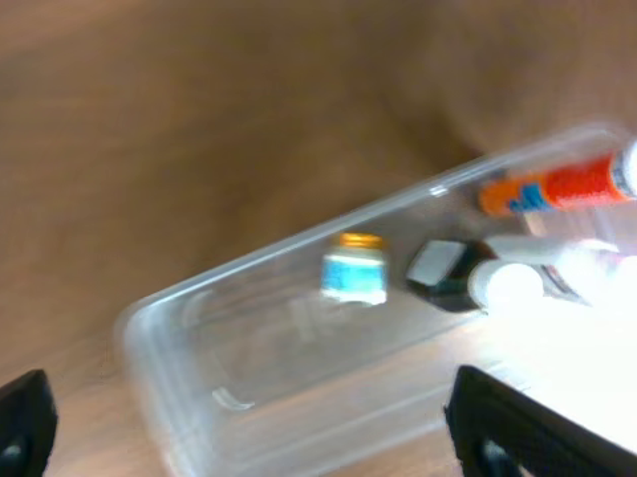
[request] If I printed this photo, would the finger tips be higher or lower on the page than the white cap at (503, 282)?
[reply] lower
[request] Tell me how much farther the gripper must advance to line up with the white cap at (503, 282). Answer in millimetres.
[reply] approx. 121 millimetres
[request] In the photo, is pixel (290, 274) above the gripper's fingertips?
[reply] yes
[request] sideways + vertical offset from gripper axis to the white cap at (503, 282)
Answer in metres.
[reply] right by 0.130 metres; down by 0.047 metres
